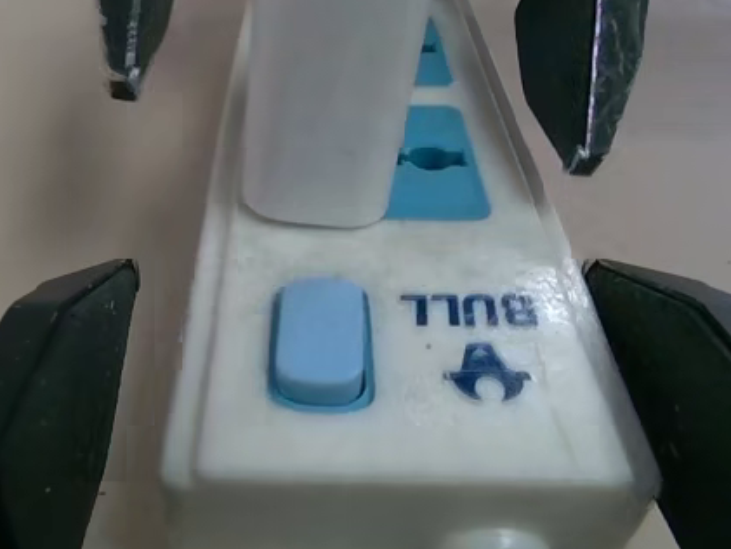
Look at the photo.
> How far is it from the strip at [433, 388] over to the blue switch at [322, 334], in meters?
0.015 meters
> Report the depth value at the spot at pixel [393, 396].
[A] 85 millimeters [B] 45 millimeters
[A]
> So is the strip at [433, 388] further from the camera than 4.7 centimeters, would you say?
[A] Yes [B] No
[A]
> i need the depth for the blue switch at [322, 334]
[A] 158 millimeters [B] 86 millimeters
[B]
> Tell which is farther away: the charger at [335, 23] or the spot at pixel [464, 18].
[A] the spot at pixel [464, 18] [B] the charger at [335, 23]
[A]
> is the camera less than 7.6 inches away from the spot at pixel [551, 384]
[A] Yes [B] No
[A]
